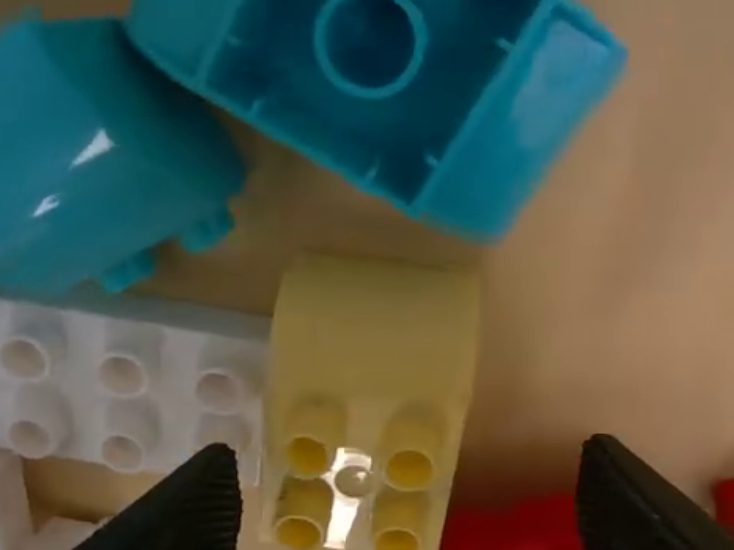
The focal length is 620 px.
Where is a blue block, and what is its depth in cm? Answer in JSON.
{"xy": [371, 40], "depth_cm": 7.4}
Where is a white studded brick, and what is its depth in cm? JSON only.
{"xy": [41, 365], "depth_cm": 10.2}
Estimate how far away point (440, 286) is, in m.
0.102
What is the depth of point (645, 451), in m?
0.122
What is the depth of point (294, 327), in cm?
9.2
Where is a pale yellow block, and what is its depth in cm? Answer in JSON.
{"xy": [371, 365], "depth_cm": 9.1}
